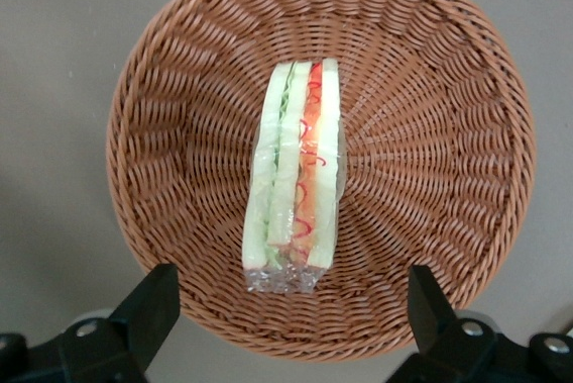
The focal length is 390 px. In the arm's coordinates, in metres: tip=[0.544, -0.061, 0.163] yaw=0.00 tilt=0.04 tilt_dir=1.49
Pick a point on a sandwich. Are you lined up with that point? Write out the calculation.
Sandwich: at (296, 176)
Spot straight below the gripper: (301, 237)
Offset right in the picture: about -0.003 m
Offset up in the picture: about 0.027 m
Picture right, in the arm's axes = (cos(yaw), sin(yaw)) = (cos(0.00), sin(0.00)) = (1.000, 0.000)
Picture up, in the arm's axes = (-sin(yaw), cos(yaw)) = (0.000, 1.000)
Move = offset right * picture right + offset up * picture up = -0.003 * (1.000, 0.000) + 0.027 * (0.000, 1.000) = (-0.003, 0.027) m
Target = tip + move = (0.544, -0.061) + (-0.003, 0.027) = (0.541, -0.034) m
Length of the move = sqrt((-0.003)^2 + 0.027^2) = 0.027 m
Lined up (within 0.02 m)? 0.027 >= 0.02, so no
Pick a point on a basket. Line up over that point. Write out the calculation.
Basket: at (433, 100)
Spot straight below the gripper: (301, 237)
Offset right in the picture: about 0.098 m
Offset up in the picture: about 0.068 m
Picture right, in the arm's axes = (cos(yaw), sin(yaw)) = (cos(0.00), sin(0.00)) = (1.000, 0.000)
Picture up, in the arm's axes = (-sin(yaw), cos(yaw)) = (0.000, 1.000)
Move = offset right * picture right + offset up * picture up = 0.098 * (1.000, 0.000) + 0.068 * (0.000, 1.000) = (0.098, 0.068) m
Target = tip + move = (0.544, -0.061) + (0.098, 0.068) = (0.642, 0.007) m
Length of the move = sqrt(0.098^2 + 0.068^2) = 0.119 m
Lined up before moving (within 0.02 m)? 0.119 >= 0.02, so no
